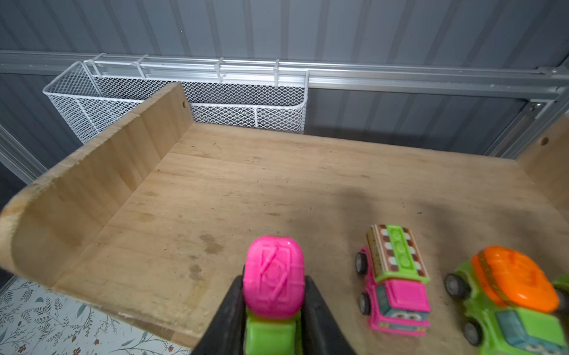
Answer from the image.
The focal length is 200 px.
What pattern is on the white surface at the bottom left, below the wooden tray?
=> It has a pattern of thin, leafy plant sprigs.
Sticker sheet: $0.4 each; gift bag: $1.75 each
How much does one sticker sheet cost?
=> One sticker sheet costs $0.4.
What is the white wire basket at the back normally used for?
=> Holding or storing things
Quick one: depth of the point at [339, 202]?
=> I'd say 17.7 cm.
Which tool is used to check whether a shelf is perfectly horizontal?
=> A spirit level
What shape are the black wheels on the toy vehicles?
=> Round
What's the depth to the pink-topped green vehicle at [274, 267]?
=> Looks like 8.0 cm.
